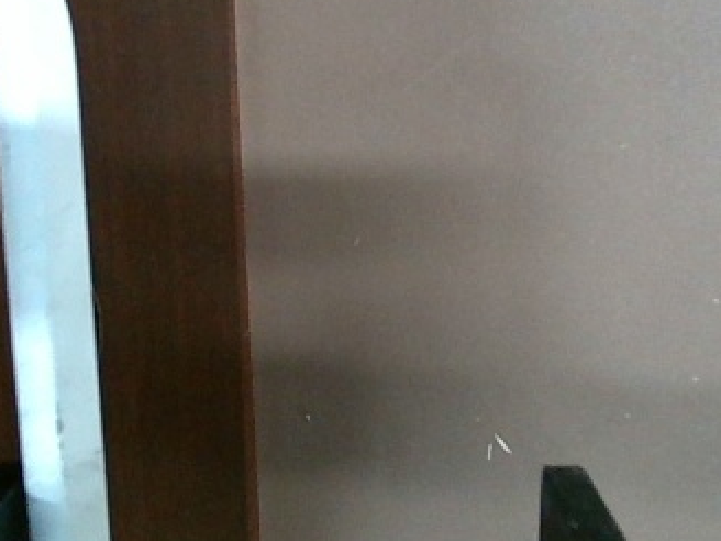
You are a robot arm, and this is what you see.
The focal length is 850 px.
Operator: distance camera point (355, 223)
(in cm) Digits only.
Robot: 27.5
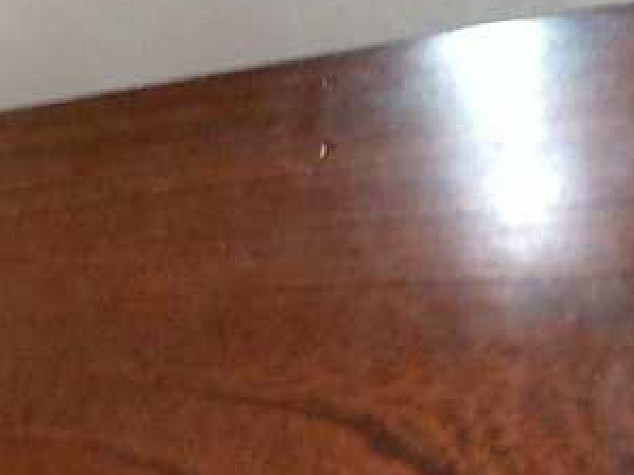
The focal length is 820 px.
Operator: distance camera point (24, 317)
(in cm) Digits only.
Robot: 28.8
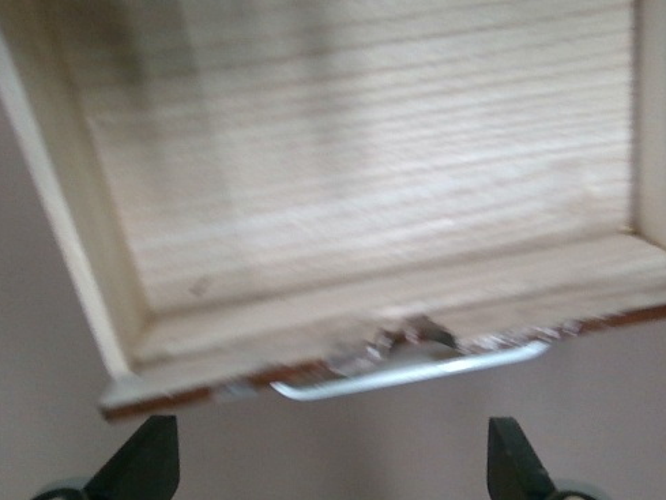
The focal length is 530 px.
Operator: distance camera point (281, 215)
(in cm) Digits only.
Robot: 30.8
